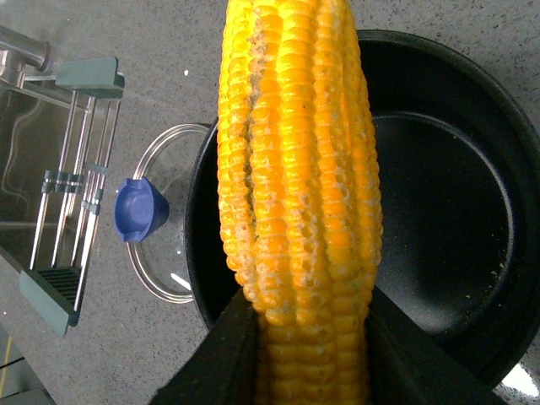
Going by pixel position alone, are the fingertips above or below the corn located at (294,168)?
below
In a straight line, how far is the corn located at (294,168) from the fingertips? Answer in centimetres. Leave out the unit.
3.8
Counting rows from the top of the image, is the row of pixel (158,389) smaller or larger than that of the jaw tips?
larger
